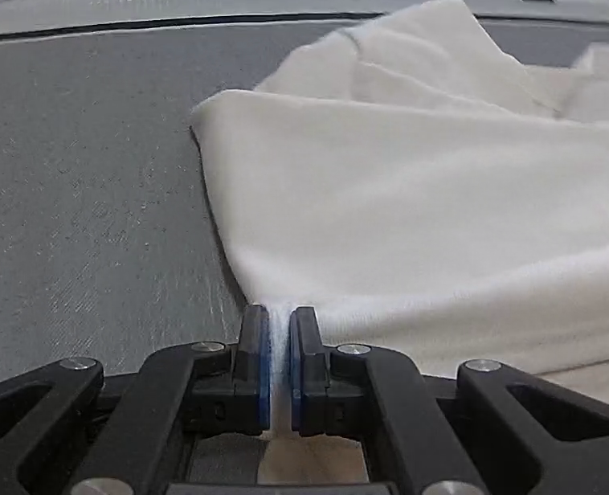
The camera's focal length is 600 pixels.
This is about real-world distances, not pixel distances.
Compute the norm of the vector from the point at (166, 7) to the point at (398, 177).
14.6 cm
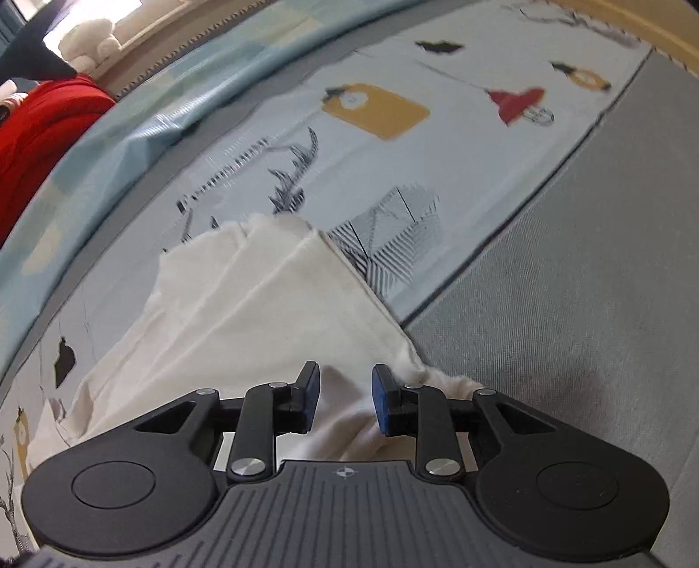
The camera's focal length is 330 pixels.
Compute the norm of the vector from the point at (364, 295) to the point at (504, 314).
8.1 cm
